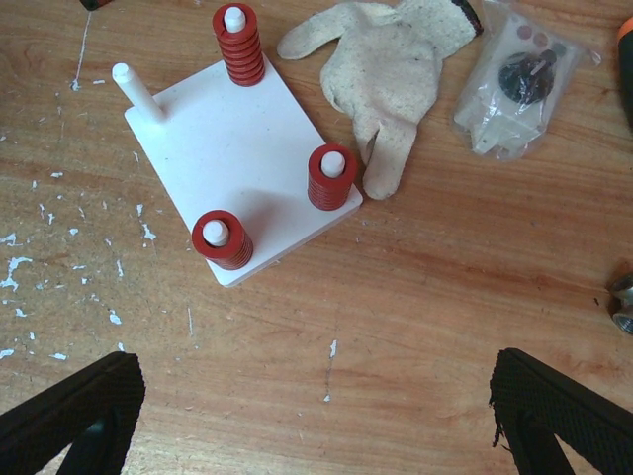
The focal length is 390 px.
Input: If you measured straight from the white peg board seen at column 247, row 139 to the spot at column 386, row 342 with a ruler, what would you get? Use a full sentence.
Output: The actual distance between the white peg board seen at column 247, row 139 and the spot at column 386, row 342 is close to 18.2 centimeters.
Input: If you measured straight from the spot at column 426, row 143 to the work glove seen at column 396, row 59 with a ruler, what would you get? Use a full sentence.
Output: The actual distance between the spot at column 426, row 143 and the work glove seen at column 396, row 59 is close to 7.1 centimeters.
Input: If you measured straight from the spot at column 486, row 340 to the spot at column 73, row 229 with a ruler, what would you get? Use a full sentence.
Output: The actual distance between the spot at column 486, row 340 and the spot at column 73, row 229 is close to 31.8 centimeters.
Input: If you measured straight from the spot at column 571, row 19 to the spot at column 476, row 366 with a ruler, what would you get? Use a full sentence.
Output: The actual distance between the spot at column 571, row 19 and the spot at column 476, row 366 is close to 31.5 centimeters.
Input: What distance separates the work glove seen at column 396, row 59 from the camera? Use a full sentence.
Output: The camera is separated from the work glove seen at column 396, row 59 by 30.6 centimeters.
